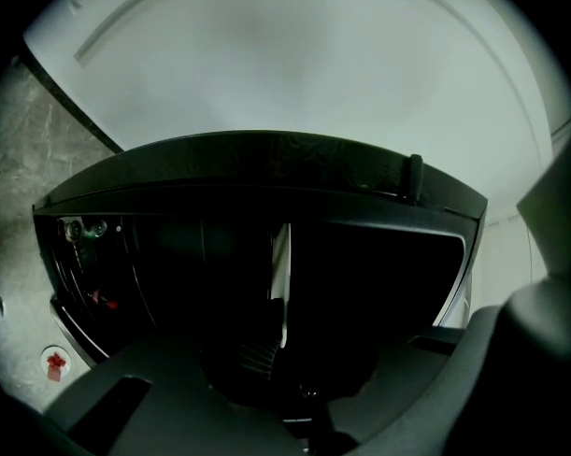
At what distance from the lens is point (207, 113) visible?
1.158 ft

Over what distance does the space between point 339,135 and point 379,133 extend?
0.506 feet

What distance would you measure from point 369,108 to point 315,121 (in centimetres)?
18.5

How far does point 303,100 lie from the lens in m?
0.35

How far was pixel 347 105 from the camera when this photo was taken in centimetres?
33.8

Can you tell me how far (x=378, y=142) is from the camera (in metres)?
0.45

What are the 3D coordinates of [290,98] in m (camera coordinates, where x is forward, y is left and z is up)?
(0.344, -0.015, 0.399)

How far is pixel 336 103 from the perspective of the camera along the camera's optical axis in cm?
33.9

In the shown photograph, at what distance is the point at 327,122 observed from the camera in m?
0.41

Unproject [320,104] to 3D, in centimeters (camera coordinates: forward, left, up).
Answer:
(35.1, -10.9, 38.8)

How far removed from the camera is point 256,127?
1.462 feet

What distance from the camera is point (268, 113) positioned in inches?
15.45

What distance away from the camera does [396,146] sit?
0.44 metres

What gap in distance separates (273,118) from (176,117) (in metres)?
0.33

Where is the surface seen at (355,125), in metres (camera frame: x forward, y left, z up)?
(0.405, -0.247, 0.362)

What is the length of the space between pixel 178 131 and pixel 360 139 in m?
0.67
